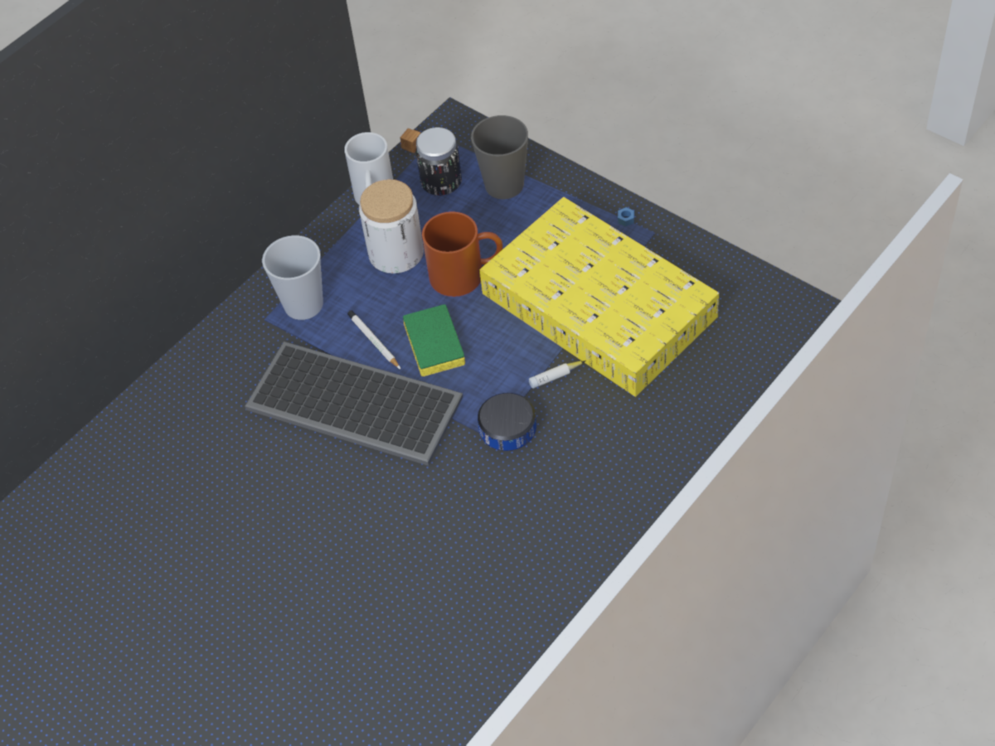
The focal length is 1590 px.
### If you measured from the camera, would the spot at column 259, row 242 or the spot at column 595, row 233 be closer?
spot at column 595, row 233

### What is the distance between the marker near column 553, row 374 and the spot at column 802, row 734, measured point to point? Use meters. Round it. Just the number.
0.9

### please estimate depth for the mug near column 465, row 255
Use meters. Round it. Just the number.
2.4

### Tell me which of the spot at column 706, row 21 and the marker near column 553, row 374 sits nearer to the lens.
marker near column 553, row 374

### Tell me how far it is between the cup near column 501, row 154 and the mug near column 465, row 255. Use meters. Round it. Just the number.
0.3

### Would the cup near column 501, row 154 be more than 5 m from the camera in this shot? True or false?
false

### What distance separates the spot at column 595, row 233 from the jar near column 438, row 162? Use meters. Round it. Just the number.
0.3

